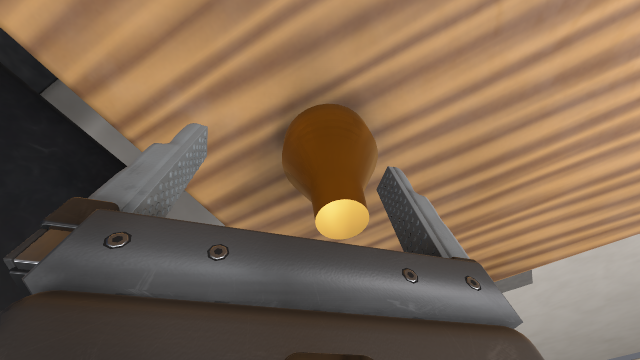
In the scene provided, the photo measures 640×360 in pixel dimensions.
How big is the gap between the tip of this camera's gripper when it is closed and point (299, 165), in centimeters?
4.2

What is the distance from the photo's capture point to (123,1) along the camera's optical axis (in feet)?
0.574

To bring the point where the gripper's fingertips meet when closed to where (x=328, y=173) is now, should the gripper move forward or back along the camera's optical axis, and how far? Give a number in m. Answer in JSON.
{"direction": "forward", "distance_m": 0.022}

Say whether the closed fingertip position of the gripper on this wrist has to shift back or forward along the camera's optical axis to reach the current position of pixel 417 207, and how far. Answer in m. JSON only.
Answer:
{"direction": "back", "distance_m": 0.028}

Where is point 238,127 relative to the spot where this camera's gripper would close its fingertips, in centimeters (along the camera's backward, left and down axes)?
(-8.1, 6.7, -3.9)

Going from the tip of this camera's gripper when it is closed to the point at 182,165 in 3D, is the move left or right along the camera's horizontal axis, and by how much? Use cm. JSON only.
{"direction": "left", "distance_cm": 5.0}

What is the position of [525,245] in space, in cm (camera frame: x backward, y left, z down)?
(-36.4, -31.1, 9.9)

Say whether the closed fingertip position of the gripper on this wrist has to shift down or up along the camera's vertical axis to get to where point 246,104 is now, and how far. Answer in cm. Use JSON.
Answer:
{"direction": "up", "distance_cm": 5.7}

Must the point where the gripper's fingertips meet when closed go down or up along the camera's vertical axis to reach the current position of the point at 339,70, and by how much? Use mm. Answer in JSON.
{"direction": "up", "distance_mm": 84}

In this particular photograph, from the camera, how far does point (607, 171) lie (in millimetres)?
294

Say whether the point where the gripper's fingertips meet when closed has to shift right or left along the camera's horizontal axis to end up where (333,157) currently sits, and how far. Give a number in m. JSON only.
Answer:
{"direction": "right", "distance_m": 0.022}

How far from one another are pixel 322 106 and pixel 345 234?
4.66 inches

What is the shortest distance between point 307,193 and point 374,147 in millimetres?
74

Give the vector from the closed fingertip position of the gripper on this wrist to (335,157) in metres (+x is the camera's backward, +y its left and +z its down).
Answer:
(-0.028, -0.023, -0.005)

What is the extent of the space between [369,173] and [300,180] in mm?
58

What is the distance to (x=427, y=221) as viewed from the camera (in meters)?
0.115

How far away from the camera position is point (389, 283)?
0.062m

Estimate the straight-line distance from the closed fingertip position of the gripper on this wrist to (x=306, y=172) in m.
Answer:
0.035

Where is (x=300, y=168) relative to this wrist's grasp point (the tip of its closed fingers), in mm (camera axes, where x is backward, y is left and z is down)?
(-41, 4, 3)

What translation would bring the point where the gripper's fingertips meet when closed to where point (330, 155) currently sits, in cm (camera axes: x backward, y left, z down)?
(-2.9, -2.0, -0.6)
